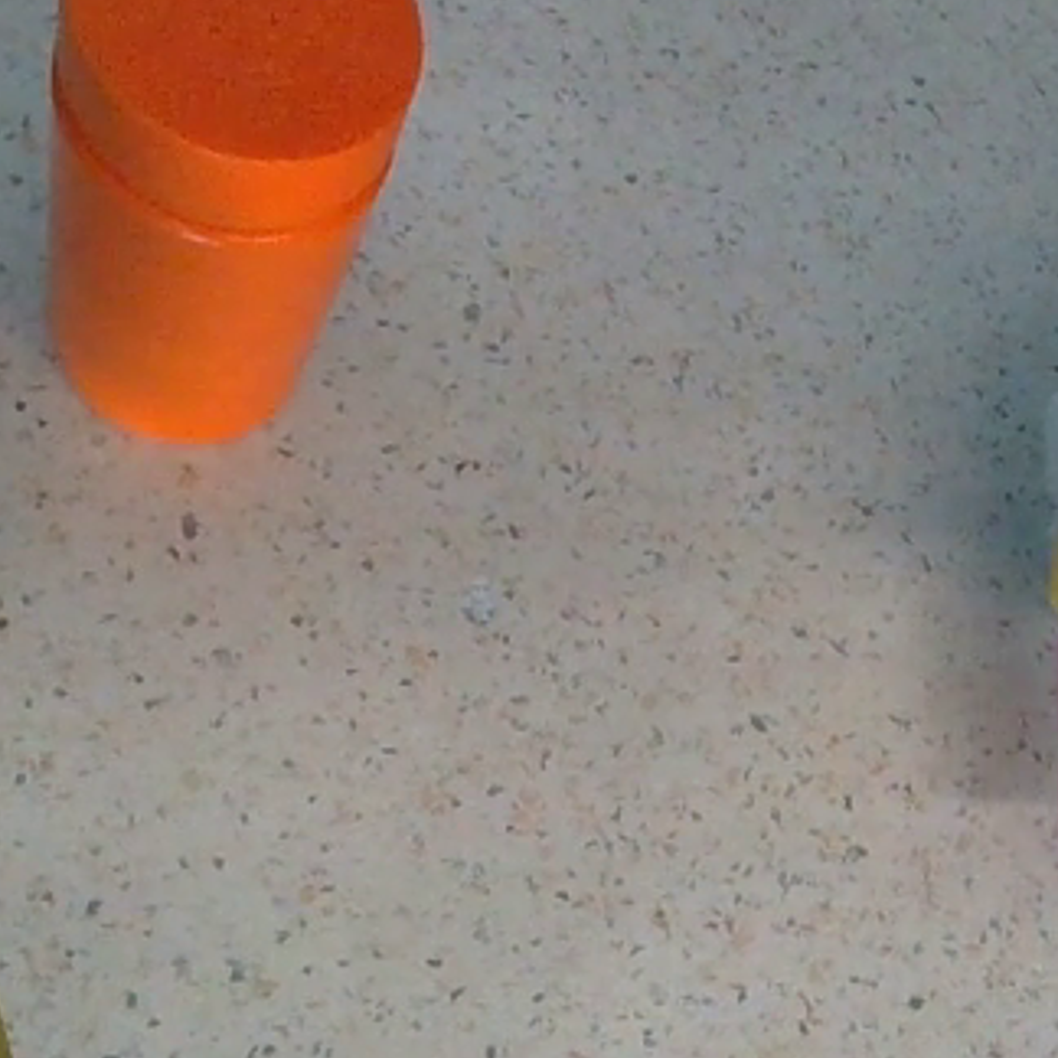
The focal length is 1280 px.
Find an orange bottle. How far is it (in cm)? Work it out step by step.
Pixel: (240, 53)
Edge pixels: (55, 147), (391, 154)
Span in the image = √((391 − 55)² + (154 − 147)²) = 336 px
Physical span ≈ 5.0 cm
Depth = focal length × physical span ÷ span in the image = 1280 × 5.0 ÷ 336 = 19.0 cm
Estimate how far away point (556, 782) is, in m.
0.279
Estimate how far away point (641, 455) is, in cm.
30.9
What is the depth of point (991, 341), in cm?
36.1
